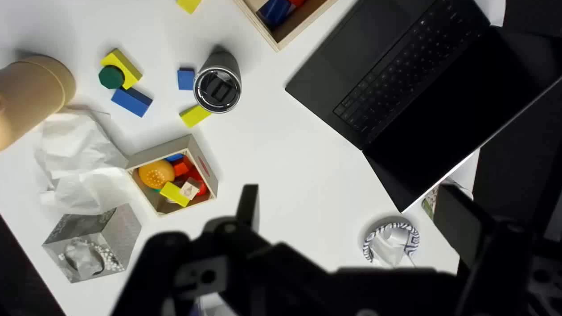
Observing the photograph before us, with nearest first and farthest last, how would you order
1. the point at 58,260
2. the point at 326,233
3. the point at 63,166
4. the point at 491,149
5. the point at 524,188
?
1. the point at 63,166
2. the point at 58,260
3. the point at 326,233
4. the point at 491,149
5. the point at 524,188

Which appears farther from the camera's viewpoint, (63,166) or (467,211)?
(63,166)

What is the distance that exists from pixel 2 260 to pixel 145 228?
5.257ft

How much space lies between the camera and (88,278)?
2.237 ft

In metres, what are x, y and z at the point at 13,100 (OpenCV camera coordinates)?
(-0.369, -0.079, 0.457)

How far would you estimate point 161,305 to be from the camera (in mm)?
81

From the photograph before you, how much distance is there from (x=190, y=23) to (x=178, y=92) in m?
0.131

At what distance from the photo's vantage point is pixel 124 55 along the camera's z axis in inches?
23.16

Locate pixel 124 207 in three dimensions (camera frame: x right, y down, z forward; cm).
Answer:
(-35.2, 11.2, 74.1)

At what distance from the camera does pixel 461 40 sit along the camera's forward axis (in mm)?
629

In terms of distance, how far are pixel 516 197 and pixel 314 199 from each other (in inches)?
68.85

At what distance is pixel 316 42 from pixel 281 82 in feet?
0.325

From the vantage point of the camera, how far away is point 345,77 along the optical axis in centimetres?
64.6

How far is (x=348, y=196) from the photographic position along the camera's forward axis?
81.0 centimetres

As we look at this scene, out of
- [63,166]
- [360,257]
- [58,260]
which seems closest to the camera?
[63,166]

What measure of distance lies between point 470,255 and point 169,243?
4.49 inches

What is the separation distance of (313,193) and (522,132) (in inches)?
59.56

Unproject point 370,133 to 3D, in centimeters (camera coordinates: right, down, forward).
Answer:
(19.7, -5.5, 71.5)

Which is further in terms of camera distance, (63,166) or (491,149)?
(491,149)

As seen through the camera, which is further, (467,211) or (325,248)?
(325,248)

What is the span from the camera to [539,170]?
184.5 cm

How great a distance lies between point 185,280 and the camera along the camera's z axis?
10.6 centimetres

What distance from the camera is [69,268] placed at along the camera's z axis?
2.180ft
